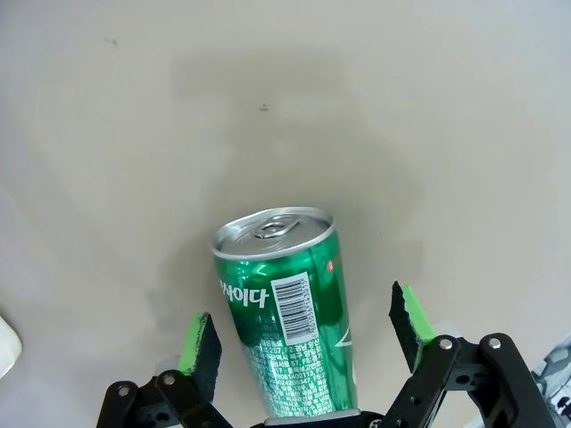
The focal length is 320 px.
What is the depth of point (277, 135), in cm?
14.5
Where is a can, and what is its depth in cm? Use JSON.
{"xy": [277, 254], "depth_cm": 11.2}
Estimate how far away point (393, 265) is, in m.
0.17
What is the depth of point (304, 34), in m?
0.13
